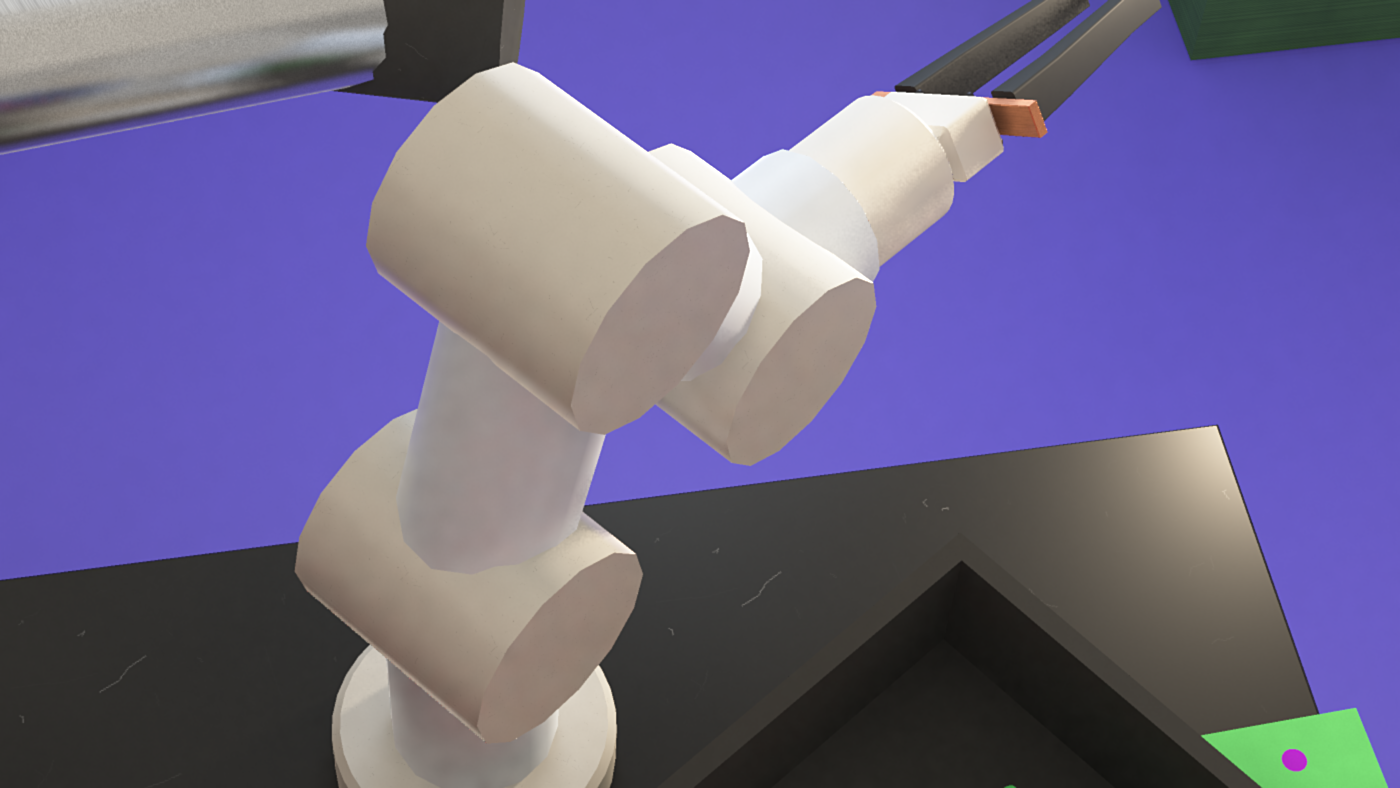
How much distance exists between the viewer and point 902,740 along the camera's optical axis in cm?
135.8

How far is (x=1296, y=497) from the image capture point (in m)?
2.224

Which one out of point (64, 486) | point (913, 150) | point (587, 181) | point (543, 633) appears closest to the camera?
point (587, 181)

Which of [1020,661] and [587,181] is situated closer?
[587,181]

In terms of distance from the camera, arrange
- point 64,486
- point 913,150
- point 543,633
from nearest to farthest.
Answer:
1. point 543,633
2. point 913,150
3. point 64,486

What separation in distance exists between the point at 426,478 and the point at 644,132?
1.293 meters

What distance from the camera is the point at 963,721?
1.366 m

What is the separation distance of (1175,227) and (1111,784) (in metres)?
1.097

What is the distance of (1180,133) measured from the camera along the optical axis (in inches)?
96.00

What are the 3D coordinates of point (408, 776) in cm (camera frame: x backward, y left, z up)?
(-129.9, 13.3, -17.4)

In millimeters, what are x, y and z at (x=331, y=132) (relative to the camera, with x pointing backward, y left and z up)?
(-2395, 309, 219)

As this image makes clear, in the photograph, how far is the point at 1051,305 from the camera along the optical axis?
2323 mm

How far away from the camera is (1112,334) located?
2309 mm

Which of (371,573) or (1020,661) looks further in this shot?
(1020,661)

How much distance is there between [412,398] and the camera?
224.0cm

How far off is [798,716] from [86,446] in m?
1.041

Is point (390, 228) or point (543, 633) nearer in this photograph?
point (390, 228)

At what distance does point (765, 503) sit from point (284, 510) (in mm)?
814

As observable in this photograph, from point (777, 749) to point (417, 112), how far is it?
120.4 cm

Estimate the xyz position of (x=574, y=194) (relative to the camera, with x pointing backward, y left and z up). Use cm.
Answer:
(-105.1, 4.6, 7.3)

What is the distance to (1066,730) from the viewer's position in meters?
1.352

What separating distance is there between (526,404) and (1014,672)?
36.0 centimetres

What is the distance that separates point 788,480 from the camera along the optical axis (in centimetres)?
144.7
